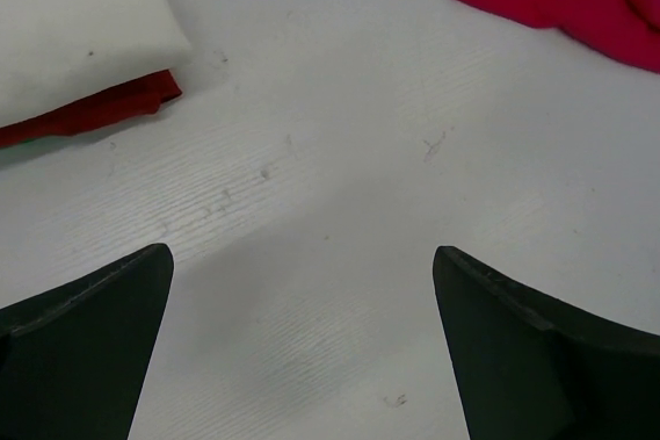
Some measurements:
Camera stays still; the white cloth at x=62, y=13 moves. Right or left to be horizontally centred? Right.
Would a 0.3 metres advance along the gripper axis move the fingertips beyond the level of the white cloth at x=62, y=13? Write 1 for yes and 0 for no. 1
